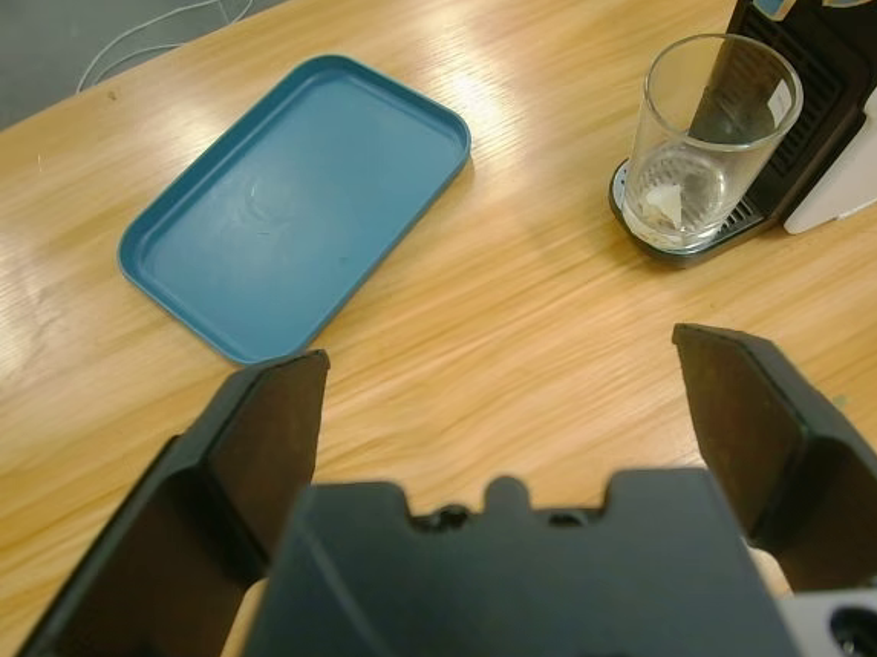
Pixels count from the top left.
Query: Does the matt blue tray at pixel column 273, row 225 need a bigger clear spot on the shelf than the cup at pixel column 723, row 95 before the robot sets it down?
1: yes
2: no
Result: 1
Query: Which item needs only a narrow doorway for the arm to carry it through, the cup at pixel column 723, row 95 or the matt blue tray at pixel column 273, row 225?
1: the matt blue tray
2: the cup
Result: 2
